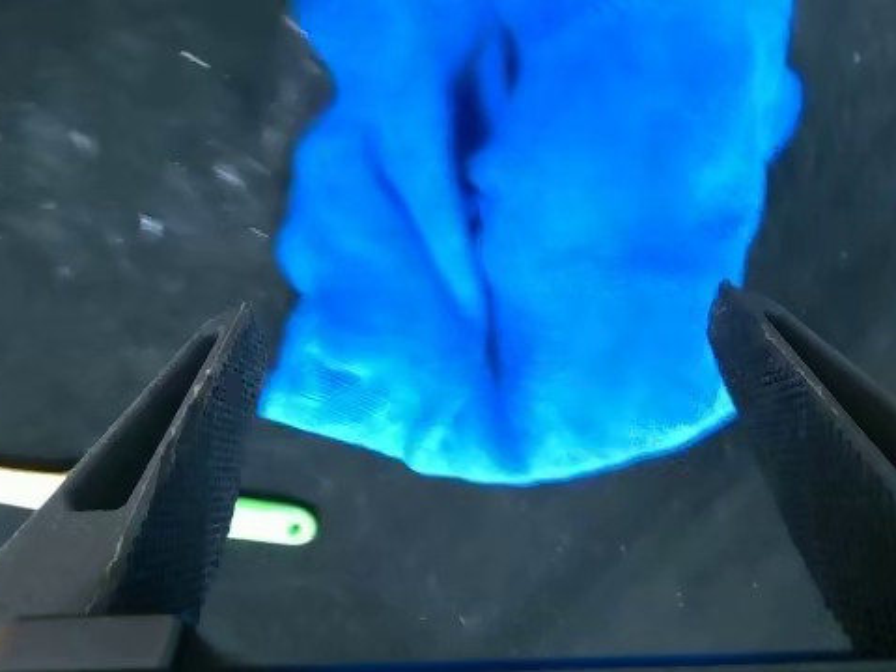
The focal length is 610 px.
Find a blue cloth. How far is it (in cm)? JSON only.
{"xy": [544, 140], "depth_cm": 13.6}
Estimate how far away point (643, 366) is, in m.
0.152
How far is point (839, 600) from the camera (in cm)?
8.5
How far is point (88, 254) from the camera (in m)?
0.183
